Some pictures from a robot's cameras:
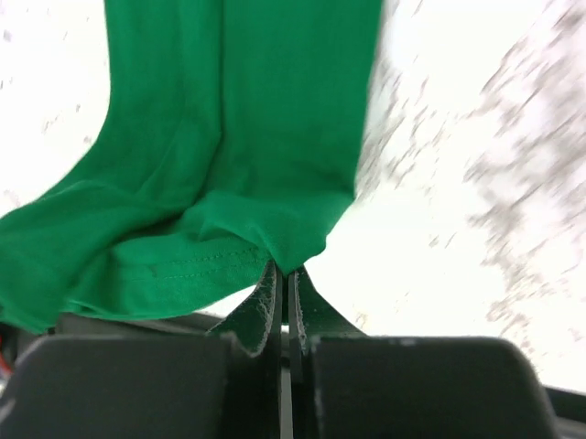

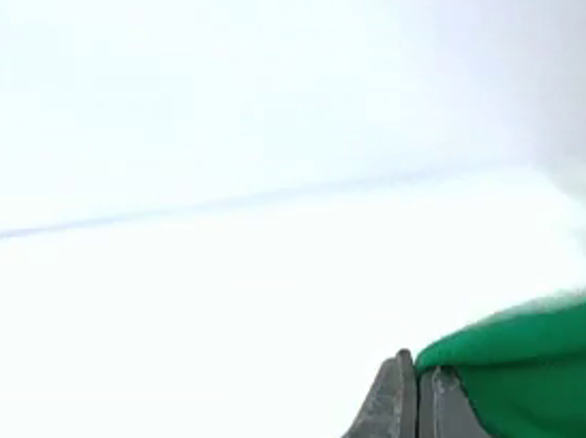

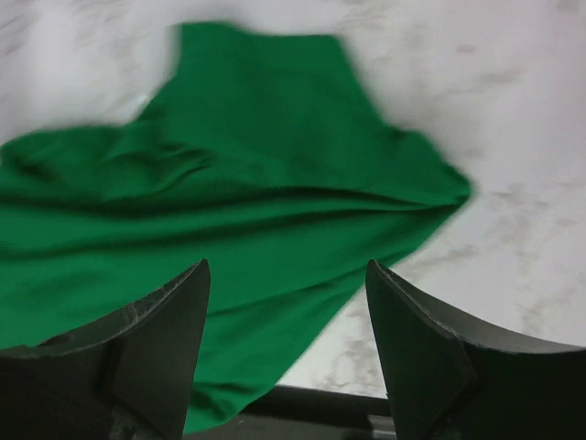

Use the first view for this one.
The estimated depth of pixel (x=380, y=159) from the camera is 24 centimetres.
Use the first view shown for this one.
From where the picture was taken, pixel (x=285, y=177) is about 25 centimetres away.
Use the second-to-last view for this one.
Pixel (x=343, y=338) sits 67 centimetres from the camera.
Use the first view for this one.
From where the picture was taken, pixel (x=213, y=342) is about 3 centimetres away.
